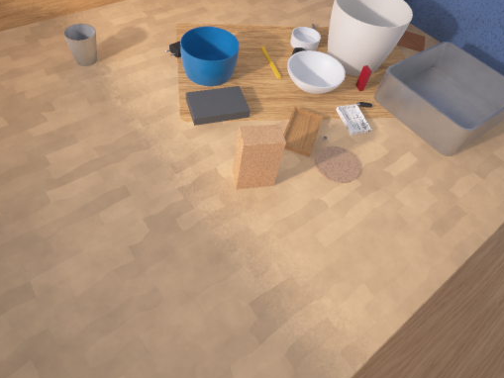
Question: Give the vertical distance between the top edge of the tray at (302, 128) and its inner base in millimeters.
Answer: 8

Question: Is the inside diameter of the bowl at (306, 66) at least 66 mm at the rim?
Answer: yes

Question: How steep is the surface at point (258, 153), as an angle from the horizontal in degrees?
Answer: 90

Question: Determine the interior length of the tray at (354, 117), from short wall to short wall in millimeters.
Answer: 80

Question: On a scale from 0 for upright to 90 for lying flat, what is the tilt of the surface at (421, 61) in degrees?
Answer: 0

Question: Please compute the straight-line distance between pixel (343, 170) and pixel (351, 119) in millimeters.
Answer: 164

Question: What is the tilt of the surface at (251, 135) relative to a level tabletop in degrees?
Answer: 0

